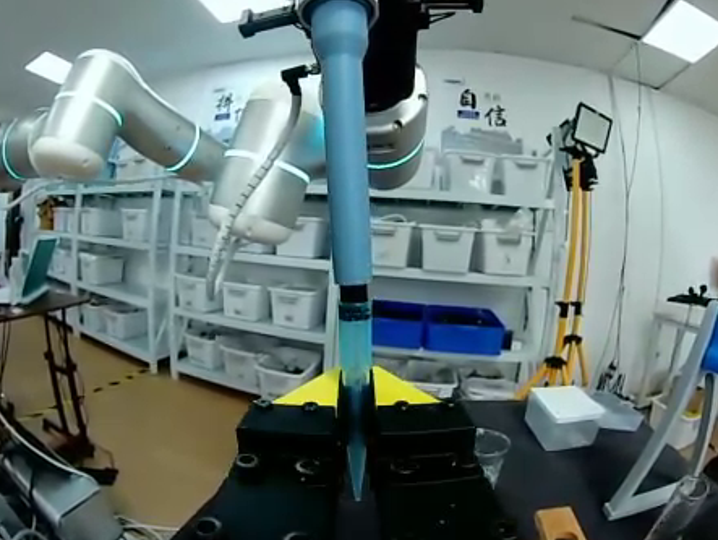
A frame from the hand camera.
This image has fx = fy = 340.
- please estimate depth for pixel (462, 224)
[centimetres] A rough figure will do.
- Estimated at 210 centimetres.
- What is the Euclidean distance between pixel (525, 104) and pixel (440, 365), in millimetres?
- Close to 1956 millimetres.
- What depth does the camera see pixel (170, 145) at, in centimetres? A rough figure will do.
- Somewhere near 49 centimetres.
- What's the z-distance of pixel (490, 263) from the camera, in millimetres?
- Looks like 1665 millimetres.
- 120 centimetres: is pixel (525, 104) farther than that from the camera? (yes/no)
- yes
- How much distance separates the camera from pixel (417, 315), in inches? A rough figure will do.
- 82 inches or so.
